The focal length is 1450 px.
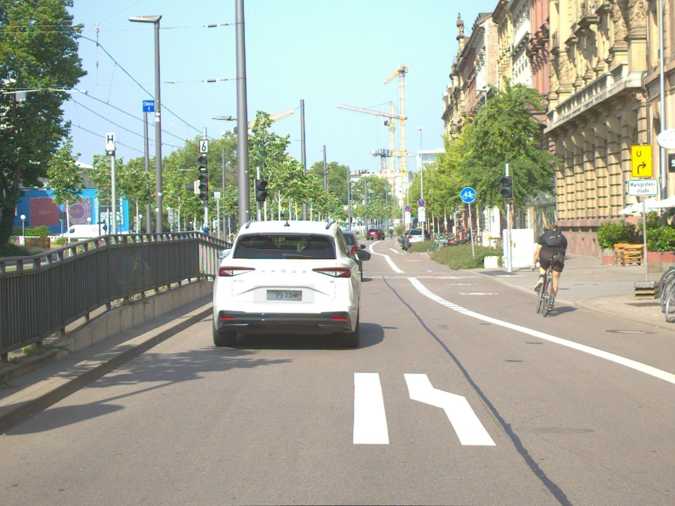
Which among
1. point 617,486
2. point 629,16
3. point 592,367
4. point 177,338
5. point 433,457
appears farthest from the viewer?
point 629,16

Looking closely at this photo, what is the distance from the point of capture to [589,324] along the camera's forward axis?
902 inches

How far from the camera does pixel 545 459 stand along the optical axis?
9.73 m

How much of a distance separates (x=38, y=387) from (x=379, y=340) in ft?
25.2

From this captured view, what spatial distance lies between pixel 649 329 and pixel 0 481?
15.0m

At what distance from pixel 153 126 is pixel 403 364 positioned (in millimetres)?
9783

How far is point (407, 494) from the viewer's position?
27.2 feet

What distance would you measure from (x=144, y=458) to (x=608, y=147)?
55.7 meters

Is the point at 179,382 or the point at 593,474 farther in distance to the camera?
the point at 179,382

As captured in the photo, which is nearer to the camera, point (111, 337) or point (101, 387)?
point (101, 387)

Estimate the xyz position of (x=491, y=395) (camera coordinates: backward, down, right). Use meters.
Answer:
(-13.34, 1.30, 1.42)

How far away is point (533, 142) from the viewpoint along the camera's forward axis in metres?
57.0

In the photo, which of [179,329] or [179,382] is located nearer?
[179,382]

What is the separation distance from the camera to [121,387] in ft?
44.5

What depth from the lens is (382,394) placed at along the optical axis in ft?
43.2

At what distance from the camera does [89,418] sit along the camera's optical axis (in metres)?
11.4

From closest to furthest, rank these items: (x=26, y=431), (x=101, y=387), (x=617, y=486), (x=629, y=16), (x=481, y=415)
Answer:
1. (x=617, y=486)
2. (x=26, y=431)
3. (x=481, y=415)
4. (x=101, y=387)
5. (x=629, y=16)

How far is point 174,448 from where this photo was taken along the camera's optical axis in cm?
992

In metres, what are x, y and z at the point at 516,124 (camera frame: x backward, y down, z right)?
(-56.24, -4.97, 6.95)

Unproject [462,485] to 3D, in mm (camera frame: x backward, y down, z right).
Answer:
(-8592, 1370, 740)

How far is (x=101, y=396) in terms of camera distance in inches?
509

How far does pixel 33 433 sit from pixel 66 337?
5135mm

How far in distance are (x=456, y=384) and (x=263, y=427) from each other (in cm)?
368
